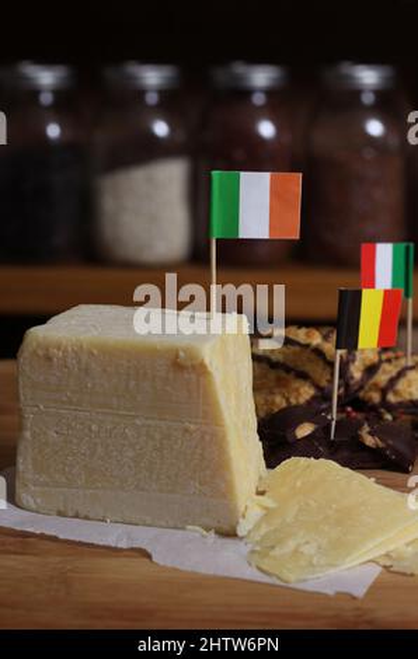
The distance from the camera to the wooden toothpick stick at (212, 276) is 79.9 centimetres.
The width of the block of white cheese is 8.8 centimetres.
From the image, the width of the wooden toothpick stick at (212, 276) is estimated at 0.2 centimetres.
